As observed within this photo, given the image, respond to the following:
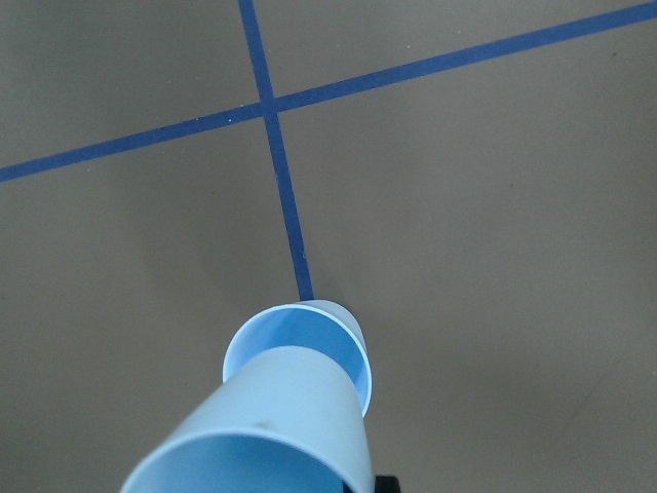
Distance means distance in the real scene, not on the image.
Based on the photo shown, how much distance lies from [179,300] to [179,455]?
199 millimetres

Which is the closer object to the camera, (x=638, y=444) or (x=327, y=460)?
(x=327, y=460)

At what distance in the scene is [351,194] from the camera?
316mm

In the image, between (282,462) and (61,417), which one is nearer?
(282,462)

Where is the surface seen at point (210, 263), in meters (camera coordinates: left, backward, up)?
(0.083, -0.334, -0.013)

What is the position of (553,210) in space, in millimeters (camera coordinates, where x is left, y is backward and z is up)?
(-141, -296, 22)

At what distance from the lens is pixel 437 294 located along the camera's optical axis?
0.310 meters

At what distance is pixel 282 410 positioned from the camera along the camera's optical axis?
5.17 inches

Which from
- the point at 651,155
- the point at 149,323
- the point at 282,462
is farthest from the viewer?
the point at 149,323

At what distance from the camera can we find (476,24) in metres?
0.298

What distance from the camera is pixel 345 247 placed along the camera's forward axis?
318 millimetres

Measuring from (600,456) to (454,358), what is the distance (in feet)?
0.354

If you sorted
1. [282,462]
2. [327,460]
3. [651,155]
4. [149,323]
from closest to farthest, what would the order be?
[327,460]
[282,462]
[651,155]
[149,323]

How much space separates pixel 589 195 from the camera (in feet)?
0.959

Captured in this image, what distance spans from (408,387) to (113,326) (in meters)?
0.217

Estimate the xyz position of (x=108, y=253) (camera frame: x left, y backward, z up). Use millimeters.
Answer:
(161, -346, -6)

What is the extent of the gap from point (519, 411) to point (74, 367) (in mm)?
318

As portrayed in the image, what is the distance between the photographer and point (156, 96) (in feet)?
1.097

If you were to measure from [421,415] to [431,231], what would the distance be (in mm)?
123

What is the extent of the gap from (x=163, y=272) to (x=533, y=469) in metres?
0.282

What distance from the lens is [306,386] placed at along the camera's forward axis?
0.148 metres

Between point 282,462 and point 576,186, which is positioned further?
point 576,186

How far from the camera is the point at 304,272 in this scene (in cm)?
32.3
